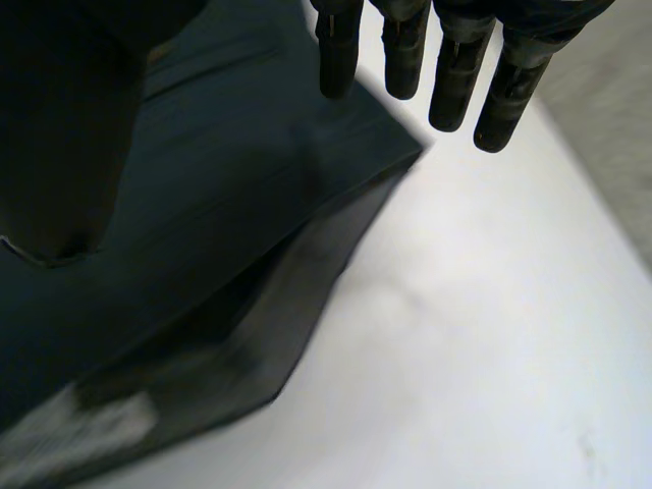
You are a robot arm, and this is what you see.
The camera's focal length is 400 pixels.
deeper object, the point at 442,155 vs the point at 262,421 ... the point at 442,155
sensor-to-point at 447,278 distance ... 35 centimetres
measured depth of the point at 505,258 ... 41 centimetres
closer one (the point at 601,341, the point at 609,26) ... the point at 601,341
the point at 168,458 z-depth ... 19 centimetres
